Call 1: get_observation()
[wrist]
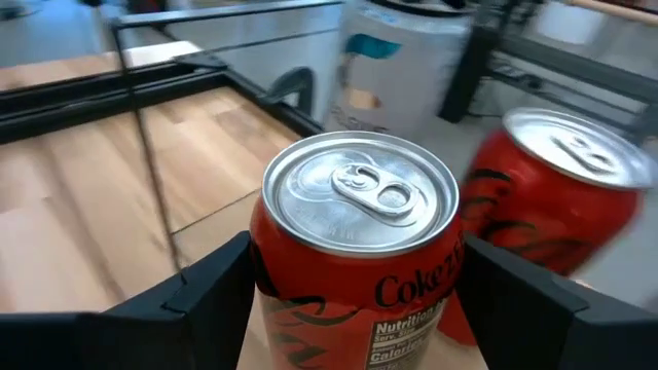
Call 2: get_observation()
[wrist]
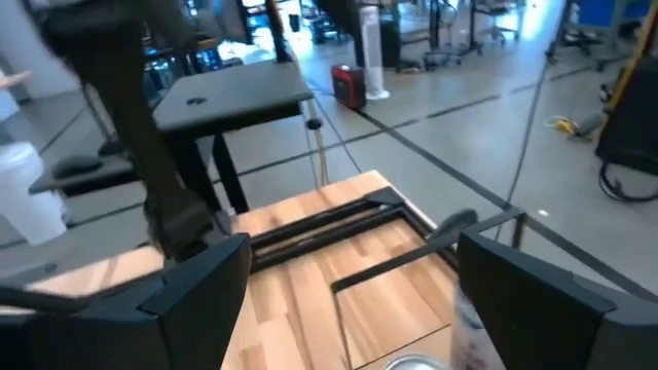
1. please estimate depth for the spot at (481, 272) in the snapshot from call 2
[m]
around 0.09 metres
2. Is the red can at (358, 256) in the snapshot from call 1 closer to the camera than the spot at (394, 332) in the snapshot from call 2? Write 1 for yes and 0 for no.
1
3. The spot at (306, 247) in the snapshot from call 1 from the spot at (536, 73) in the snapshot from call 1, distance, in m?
around 2.88 metres
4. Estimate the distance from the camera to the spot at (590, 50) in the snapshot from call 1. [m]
around 2.65 metres
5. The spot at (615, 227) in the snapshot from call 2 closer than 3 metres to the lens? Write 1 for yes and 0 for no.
1
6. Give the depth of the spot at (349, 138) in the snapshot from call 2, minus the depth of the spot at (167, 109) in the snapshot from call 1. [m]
2.47 metres
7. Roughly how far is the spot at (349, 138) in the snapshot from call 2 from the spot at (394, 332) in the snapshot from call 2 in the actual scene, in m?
around 2.54 metres
